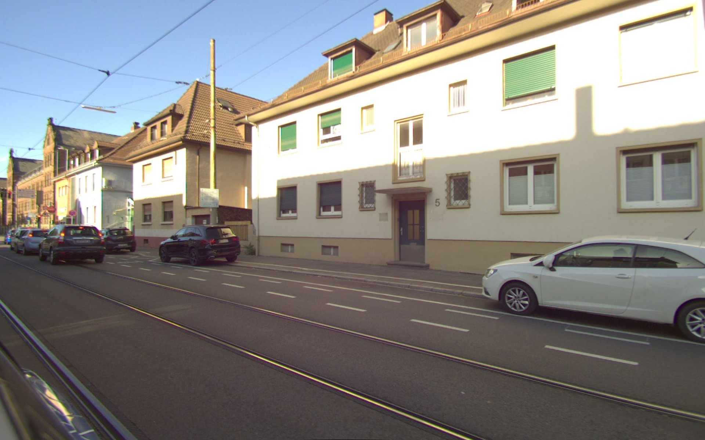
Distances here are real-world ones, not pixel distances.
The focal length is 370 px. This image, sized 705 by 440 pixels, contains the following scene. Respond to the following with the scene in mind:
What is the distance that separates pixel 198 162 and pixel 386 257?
54.2 feet

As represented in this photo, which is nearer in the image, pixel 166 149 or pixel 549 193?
pixel 549 193

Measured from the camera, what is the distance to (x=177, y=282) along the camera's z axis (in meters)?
10.7

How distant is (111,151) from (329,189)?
33895mm

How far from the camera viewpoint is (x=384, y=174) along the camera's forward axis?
13.1 meters

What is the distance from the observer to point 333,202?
14977 millimetres

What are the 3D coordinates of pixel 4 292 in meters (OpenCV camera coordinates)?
(-8.23, 1.72, 8.80)

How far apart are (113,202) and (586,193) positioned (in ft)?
129

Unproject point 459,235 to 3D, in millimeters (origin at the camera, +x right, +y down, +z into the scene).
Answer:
(3456, 488, 11217)

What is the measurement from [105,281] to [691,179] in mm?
14847

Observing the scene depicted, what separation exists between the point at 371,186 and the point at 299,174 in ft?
13.0

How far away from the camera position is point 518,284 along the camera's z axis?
6.51 meters

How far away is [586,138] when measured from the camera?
9.10 metres

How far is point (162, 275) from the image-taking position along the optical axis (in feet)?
39.8

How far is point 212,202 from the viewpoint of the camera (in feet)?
66.9

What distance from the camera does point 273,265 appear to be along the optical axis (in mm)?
14927

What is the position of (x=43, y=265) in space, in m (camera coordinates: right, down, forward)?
(-12.77, 1.92, 15.40)

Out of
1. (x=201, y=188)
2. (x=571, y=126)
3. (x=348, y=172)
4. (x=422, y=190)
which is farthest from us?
(x=201, y=188)

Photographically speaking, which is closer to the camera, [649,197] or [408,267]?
[649,197]

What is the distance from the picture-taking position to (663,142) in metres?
8.14

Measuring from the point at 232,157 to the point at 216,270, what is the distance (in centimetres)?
1411

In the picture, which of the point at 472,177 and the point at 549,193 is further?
the point at 472,177

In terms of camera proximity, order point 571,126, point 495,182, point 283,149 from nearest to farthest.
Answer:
point 571,126, point 495,182, point 283,149
